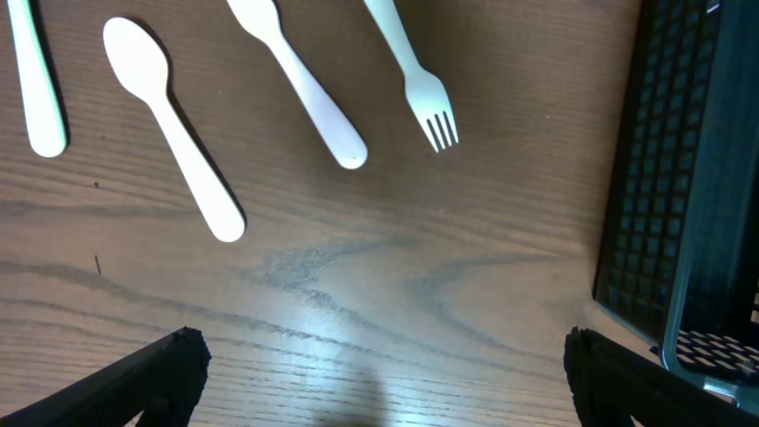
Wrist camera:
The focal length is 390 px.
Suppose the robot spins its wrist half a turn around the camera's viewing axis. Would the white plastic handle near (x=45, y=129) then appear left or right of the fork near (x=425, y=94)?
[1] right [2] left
[1]
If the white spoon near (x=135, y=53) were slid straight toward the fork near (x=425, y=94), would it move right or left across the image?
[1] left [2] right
[2]
